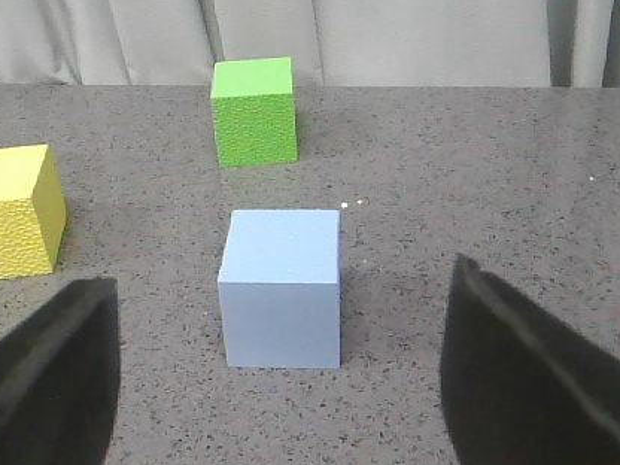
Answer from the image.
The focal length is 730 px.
Relative to the camera, the surface at (166, 449) sits at a depth of 36.3 centimeters.
Between the surface at (102, 389) and the surface at (81, 258), the lens is nearest to the surface at (102, 389).
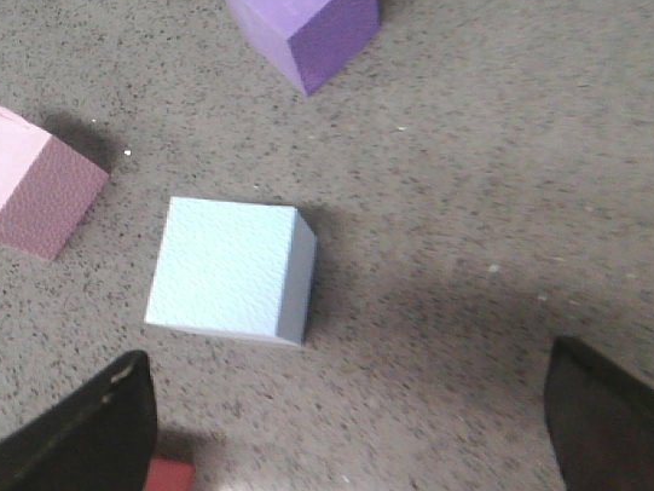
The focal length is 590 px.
Relative to the camera, the surface at (276, 393) sits at a depth of 31.3 centimeters.
Between the surface at (197, 22) and the surface at (53, 450), the lens is nearest to the surface at (53, 450).
